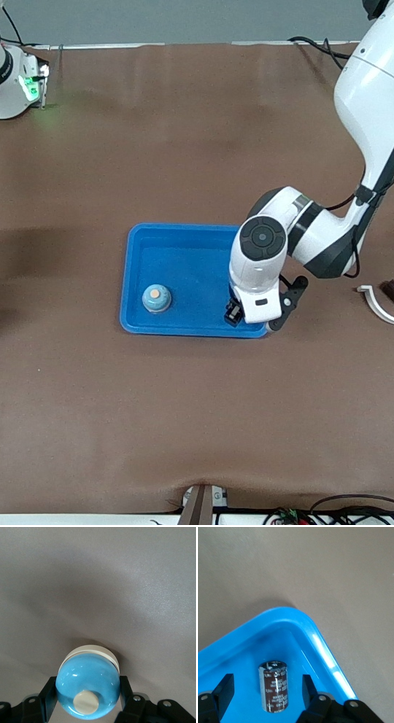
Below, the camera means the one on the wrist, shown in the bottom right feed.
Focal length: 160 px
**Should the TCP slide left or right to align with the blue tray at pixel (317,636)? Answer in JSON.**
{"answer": "right"}

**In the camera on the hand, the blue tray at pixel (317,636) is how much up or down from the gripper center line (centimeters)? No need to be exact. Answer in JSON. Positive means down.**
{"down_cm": -5}

